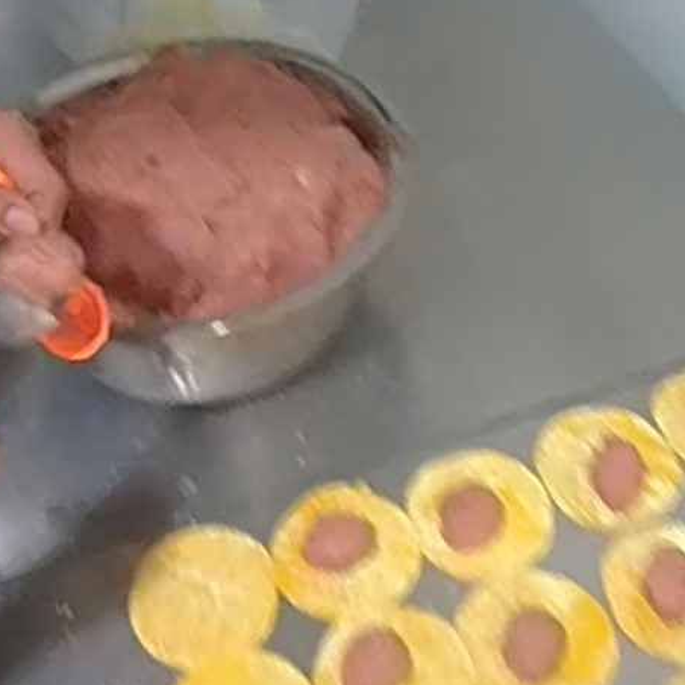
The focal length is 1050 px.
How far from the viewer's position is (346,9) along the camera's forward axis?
0.95 m

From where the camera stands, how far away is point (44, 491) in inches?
25.93

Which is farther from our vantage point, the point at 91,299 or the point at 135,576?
the point at 135,576

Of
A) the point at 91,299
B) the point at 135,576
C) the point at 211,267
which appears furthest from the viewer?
the point at 211,267

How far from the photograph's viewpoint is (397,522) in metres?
0.63

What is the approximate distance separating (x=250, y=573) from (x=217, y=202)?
0.24 m

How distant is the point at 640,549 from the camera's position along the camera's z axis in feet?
1.98

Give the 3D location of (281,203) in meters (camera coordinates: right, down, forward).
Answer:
(-0.040, -0.090, 0.685)

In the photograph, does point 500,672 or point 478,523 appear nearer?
point 500,672

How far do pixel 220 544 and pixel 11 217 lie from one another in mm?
227

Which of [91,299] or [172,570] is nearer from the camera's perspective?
[91,299]

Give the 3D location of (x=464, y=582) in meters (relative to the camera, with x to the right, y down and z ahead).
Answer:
(0.070, 0.137, 0.599)

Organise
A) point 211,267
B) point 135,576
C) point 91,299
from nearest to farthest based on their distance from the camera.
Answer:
point 91,299 → point 135,576 → point 211,267

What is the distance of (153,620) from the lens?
0.59m

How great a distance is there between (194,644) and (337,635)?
7.9 centimetres

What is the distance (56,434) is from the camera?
0.68 metres

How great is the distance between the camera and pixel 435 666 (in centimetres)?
56.1

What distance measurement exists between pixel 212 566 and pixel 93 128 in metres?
0.30

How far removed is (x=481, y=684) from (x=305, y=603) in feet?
0.35

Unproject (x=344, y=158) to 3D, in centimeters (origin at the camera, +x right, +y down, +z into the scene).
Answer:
(0.1, -12.3, 70.5)

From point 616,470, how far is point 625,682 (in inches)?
5.14

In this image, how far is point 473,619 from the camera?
1.907 feet

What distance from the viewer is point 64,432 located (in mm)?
679
